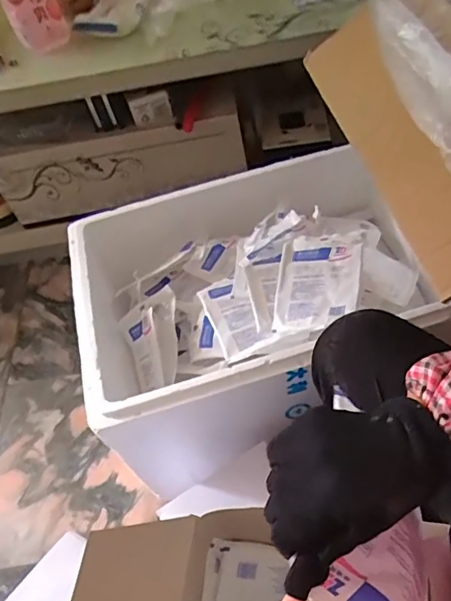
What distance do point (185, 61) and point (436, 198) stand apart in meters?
0.660

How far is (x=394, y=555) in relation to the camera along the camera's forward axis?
31.7cm

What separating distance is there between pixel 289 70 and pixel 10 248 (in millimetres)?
744

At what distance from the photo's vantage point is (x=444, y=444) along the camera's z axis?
11.97 inches

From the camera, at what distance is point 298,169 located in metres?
0.924

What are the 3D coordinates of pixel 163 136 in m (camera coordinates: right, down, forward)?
(-0.116, -0.318, 1.135)

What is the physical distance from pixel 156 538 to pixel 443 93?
1.833 feet

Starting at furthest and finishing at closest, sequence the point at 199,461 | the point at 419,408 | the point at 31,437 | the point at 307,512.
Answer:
the point at 31,437 > the point at 199,461 > the point at 419,408 > the point at 307,512

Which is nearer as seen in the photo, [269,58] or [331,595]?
[331,595]

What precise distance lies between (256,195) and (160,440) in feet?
1.532

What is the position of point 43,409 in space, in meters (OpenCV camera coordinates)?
(-0.362, 0.229, 1.066)

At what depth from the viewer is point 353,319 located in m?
0.520

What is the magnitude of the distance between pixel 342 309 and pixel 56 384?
2.144ft

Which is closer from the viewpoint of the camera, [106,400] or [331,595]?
[331,595]

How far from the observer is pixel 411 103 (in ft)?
2.030

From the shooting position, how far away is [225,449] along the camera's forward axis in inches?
29.95

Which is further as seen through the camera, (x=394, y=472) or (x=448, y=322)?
(x=448, y=322)

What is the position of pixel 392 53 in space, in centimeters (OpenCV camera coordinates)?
(21.0, -29.7, 66.4)

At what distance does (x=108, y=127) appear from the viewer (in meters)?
1.135

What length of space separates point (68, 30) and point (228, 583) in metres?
1.000

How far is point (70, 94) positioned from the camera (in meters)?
1.109

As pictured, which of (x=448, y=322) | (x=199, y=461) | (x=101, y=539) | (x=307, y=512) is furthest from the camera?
(x=199, y=461)

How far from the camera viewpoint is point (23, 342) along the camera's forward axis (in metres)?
1.190
